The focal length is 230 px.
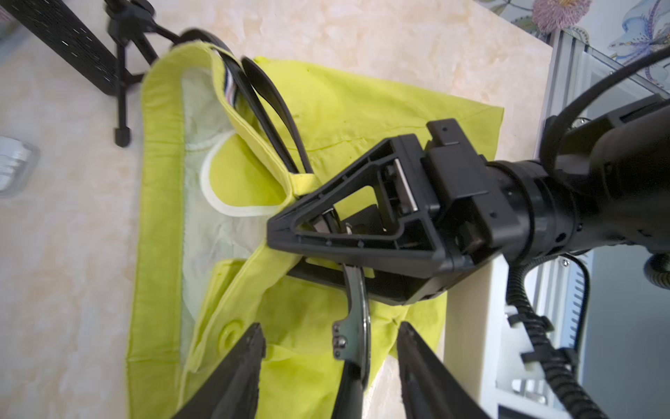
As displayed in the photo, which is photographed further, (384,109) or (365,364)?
(384,109)

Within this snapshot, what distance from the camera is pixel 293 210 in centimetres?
12.1

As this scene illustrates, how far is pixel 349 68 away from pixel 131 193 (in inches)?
13.15

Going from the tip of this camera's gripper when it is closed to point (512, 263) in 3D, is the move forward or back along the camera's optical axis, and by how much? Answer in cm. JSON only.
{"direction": "forward", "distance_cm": 3.0}

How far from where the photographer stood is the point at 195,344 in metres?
0.14

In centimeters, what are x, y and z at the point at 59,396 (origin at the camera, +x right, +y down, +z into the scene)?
(-25.9, 17.2, 22.3)

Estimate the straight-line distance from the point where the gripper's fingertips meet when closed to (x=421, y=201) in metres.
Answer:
0.07

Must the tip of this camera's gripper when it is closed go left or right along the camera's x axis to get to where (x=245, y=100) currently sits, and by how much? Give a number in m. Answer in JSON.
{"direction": "left", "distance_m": 0.064}

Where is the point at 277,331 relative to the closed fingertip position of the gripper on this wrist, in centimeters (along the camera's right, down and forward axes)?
(-5.3, 6.6, 13.4)

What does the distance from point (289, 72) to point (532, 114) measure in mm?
425

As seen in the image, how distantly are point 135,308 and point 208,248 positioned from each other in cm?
8.3

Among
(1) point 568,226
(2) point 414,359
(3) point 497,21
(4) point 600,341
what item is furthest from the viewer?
(3) point 497,21

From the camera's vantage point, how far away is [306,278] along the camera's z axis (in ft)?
0.48

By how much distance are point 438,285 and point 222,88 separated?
18.3 cm

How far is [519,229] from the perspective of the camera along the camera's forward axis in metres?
0.09

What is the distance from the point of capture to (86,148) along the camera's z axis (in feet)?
0.90

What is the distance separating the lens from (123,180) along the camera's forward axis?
0.896ft

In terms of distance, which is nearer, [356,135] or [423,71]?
[356,135]

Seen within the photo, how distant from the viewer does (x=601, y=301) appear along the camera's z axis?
0.35 meters

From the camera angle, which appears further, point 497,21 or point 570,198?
point 497,21

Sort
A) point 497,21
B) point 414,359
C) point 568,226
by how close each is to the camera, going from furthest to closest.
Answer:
1. point 497,21
2. point 568,226
3. point 414,359

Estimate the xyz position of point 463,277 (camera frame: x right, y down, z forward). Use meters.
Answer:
(0.067, 0.035, 0.118)

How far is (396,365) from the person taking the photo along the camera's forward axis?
28.4cm

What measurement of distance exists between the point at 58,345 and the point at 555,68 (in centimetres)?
83.0

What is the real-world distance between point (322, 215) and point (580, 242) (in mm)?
139

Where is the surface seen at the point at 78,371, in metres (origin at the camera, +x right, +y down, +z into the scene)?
(-0.248, 0.153, 0.230)

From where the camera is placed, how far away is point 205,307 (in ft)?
0.46
